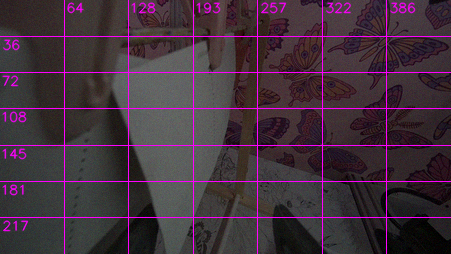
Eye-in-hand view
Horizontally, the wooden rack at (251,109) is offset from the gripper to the right.
